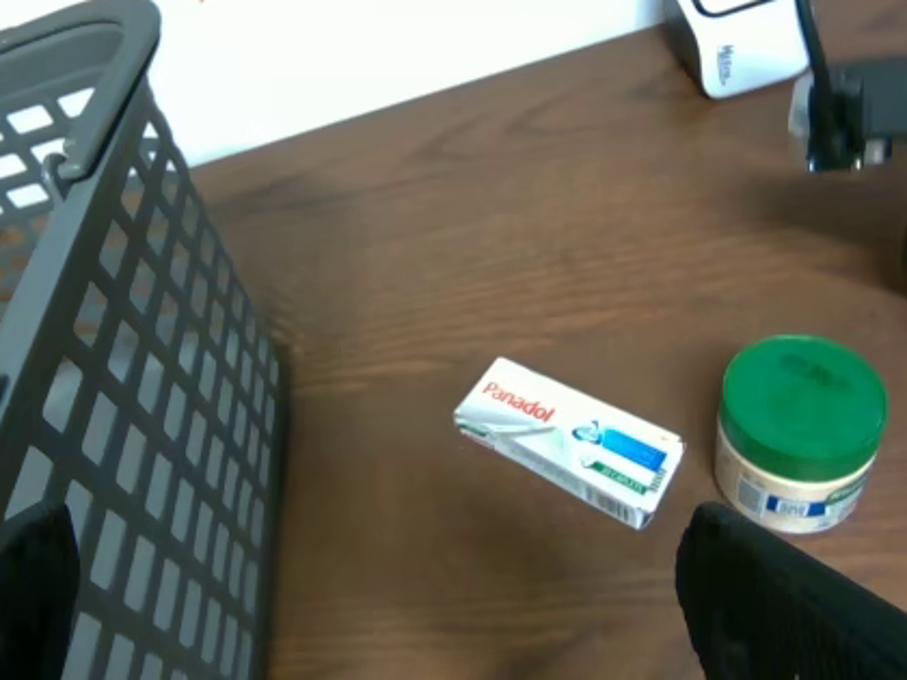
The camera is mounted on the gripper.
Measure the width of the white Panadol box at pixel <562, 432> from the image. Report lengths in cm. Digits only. 5.3
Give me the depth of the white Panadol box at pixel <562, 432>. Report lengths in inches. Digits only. 15.5
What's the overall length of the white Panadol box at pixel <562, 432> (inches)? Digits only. 4.8
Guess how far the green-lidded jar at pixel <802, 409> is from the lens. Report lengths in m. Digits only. 0.307
